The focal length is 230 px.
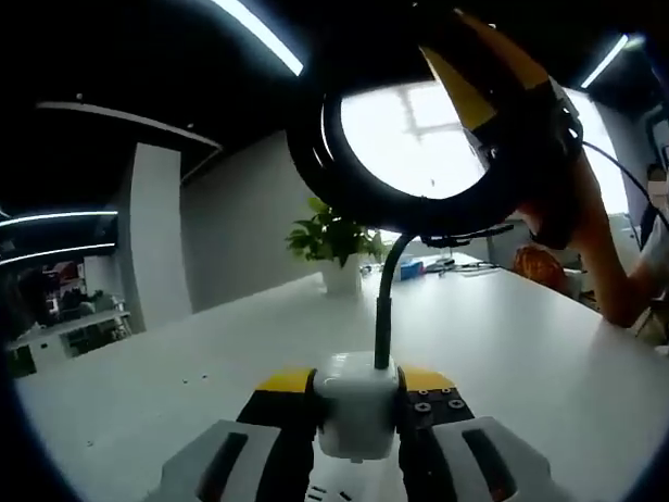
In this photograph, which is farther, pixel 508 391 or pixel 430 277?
pixel 430 277

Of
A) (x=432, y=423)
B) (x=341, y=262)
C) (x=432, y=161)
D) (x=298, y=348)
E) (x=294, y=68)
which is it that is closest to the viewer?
(x=432, y=423)

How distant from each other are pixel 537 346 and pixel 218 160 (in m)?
3.650

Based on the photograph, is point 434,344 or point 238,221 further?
point 238,221

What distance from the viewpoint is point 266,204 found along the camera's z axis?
8.608ft

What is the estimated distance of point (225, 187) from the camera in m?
2.857

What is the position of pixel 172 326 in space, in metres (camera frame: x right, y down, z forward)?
(-0.580, 0.254, 0.632)

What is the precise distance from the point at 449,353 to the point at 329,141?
0.904 ft

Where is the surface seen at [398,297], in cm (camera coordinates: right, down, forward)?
(17.3, 12.6, 60.4)

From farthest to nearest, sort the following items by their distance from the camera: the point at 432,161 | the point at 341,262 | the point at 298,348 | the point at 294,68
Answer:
the point at 432,161 > the point at 294,68 > the point at 341,262 > the point at 298,348

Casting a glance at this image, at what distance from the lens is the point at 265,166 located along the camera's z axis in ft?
8.553

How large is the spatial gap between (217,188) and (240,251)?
101.8 cm

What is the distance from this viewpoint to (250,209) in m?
2.713

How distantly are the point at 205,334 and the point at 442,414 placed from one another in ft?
2.010

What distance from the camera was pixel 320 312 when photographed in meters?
0.592

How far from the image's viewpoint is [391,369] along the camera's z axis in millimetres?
90

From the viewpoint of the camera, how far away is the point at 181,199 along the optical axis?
127.89 inches

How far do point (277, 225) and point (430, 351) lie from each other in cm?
248.5

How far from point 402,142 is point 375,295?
1.930 metres

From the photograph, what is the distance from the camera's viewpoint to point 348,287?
31.96 inches

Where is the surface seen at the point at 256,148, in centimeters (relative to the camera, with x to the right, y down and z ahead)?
(-101.4, -132.5, 264.5)

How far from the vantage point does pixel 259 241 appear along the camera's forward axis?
8.821ft

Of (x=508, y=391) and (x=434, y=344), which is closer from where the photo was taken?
(x=508, y=391)
